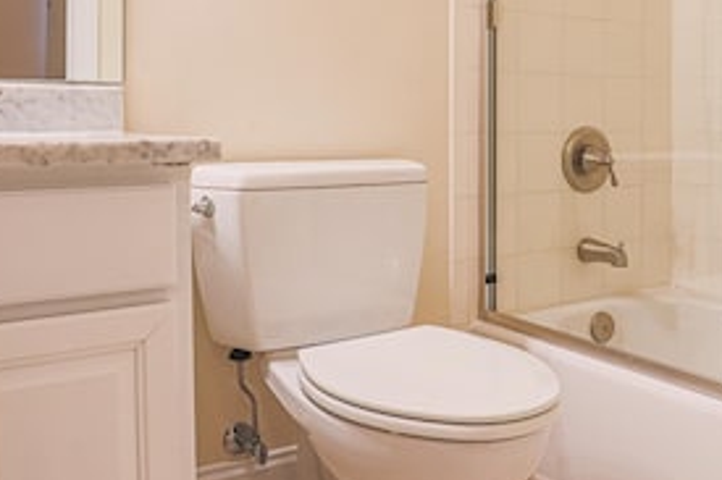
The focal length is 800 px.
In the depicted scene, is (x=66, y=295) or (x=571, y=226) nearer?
(x=66, y=295)

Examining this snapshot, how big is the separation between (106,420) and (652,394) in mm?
966

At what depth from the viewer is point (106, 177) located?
0.97 metres

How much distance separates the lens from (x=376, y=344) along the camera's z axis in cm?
140

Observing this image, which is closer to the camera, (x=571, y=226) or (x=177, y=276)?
(x=177, y=276)

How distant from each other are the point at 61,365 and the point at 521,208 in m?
1.22

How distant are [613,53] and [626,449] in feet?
2.97

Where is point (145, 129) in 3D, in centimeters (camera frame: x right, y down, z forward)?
(-40, -21, 154)

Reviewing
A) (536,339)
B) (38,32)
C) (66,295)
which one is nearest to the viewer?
(66,295)

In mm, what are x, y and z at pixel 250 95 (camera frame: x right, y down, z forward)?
(-218, -295, 1626)

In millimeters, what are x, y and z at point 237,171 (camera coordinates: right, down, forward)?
(-210, -124, 1424)

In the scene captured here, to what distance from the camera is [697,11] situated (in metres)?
1.80

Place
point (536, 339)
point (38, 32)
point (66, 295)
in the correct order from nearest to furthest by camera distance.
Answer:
point (66, 295) < point (38, 32) < point (536, 339)

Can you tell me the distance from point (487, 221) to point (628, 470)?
0.66 metres

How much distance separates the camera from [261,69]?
5.35ft

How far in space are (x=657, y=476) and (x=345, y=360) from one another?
64 cm

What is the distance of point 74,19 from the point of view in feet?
4.83

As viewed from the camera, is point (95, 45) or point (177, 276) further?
point (95, 45)

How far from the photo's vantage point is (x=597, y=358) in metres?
1.65

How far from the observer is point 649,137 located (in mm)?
1852

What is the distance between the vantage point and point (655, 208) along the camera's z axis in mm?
1864

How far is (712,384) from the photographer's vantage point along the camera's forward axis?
1431 millimetres

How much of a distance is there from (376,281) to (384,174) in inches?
8.0
